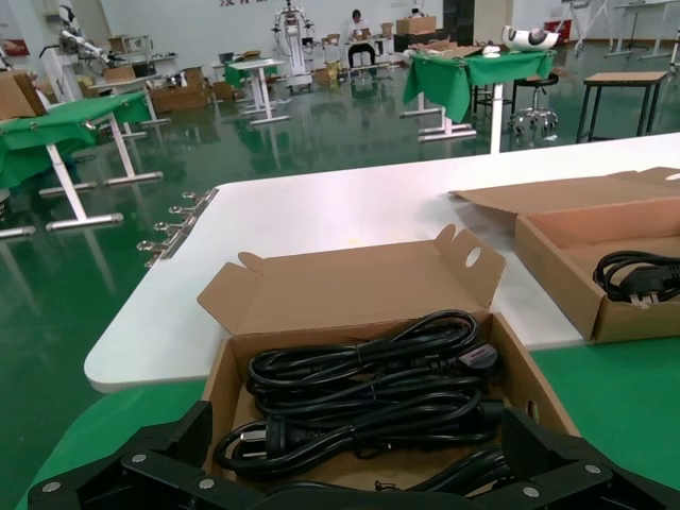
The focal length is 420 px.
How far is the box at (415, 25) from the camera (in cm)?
519.8
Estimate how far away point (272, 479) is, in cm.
29.1
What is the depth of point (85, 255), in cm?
272.7
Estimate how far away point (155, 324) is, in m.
0.494
